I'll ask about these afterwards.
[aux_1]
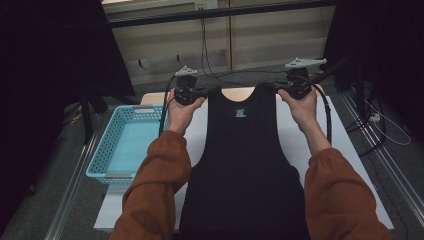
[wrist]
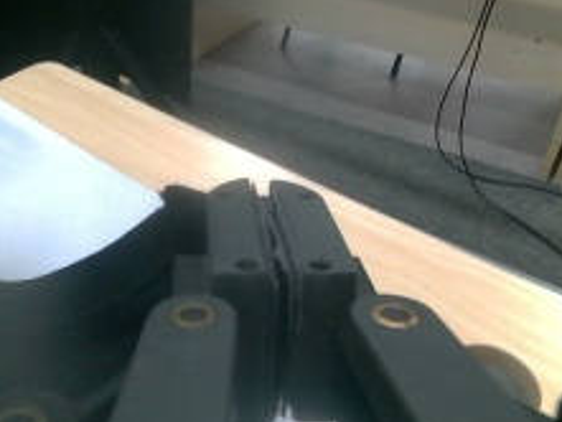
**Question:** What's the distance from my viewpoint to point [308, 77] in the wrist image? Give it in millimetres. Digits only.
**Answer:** 1850

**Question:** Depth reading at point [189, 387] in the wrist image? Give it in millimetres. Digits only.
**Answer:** 54

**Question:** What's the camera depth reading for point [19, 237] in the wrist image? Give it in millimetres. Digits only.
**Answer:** 372

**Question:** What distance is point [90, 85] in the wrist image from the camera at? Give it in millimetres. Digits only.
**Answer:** 563

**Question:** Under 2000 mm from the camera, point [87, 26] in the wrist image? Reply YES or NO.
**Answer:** YES

